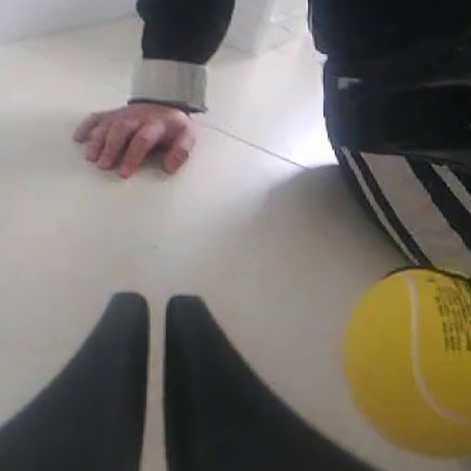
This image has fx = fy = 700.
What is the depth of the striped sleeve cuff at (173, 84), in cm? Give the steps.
Physical size ≈ 8.5 cm
Edge pixels: (134, 79), (205, 89)
Apparent size = sqrt((205 - 134)^2 + (89 - 79)^2) = 72 px
Depth = focal length * physical size / apparent size = 700 * 8.5 / 72 = 82.6 cm
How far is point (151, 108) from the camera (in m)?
0.778
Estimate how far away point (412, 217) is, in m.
0.686
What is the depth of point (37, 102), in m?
0.818
